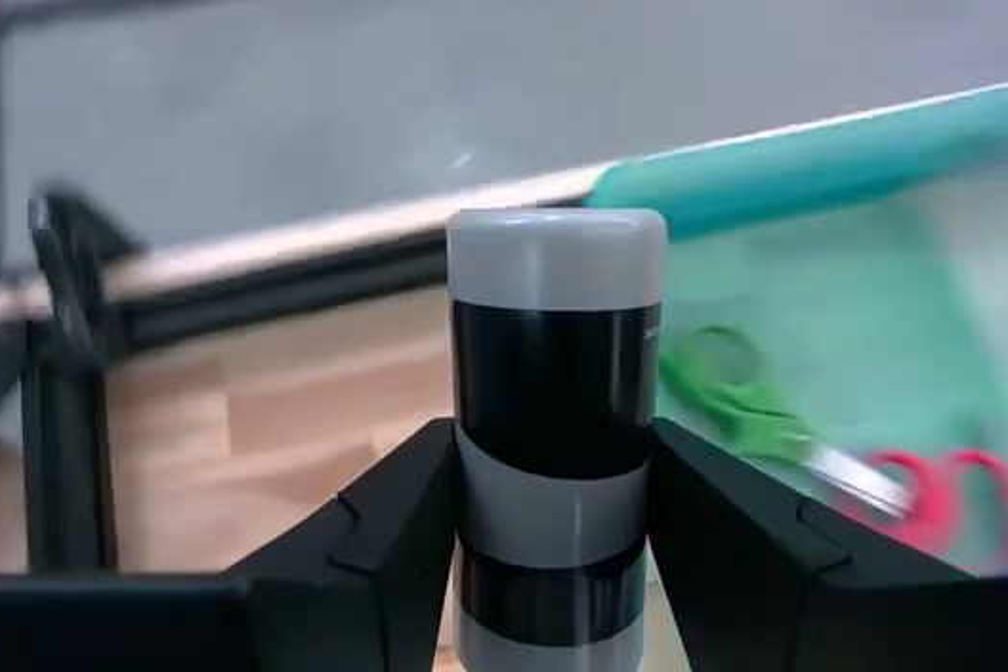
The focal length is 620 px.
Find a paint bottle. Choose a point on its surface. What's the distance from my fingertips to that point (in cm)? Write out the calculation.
Where the fingertips would meet: pixel (553, 442), depth ~ 11.0 cm
Paint bottle: pixel (556, 270), depth ~ 8.1 cm
Forward = object depth - fingertip depth = 8.1 - 11.0 = -2.9 cm
Right of the fingertips ~ -0.2 cm
Down from the fingertips ~ -2.7 cm
Distance = sqrt(forward**2 + right**2 + down**2) = sqrt((-2.9)**2 + (-0.2)**2 + (-2.7)**2) = 4.0 cm
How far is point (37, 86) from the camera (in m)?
1.013
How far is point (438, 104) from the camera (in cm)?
100.3
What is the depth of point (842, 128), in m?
0.221
